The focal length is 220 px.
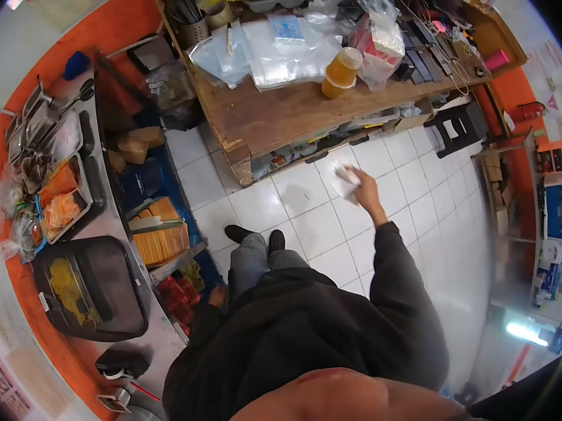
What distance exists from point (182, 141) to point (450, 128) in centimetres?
236.9

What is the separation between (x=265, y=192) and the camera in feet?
4.532

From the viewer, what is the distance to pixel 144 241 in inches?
38.81

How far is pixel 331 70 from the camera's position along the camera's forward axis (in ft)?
1.530

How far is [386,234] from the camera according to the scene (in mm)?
467

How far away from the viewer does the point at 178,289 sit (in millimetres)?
1075

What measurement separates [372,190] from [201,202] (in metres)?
1.149

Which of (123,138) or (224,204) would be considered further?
(224,204)

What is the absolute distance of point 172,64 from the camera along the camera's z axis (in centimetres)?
88.4

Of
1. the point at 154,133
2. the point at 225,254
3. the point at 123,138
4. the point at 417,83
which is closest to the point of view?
the point at 417,83

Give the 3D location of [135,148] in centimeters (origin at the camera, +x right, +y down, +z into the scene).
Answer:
(-78.7, -33.7, 94.7)

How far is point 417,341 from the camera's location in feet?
0.610

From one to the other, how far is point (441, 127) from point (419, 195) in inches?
28.03

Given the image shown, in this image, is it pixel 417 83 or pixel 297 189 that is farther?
pixel 297 189

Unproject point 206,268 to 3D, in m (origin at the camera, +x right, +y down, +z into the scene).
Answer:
(-0.439, 0.346, 1.203)

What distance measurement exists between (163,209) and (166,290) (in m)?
0.456

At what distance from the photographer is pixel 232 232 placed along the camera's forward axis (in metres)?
1.344

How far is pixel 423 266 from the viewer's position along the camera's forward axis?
5.316 ft

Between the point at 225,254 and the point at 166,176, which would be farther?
the point at 225,254

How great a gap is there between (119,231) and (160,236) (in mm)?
557

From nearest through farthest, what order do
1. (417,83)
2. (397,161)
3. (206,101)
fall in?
(206,101) → (417,83) → (397,161)

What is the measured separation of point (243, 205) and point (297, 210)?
360mm

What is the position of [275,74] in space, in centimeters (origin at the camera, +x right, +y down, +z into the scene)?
(-1.3, -40.5, 55.2)
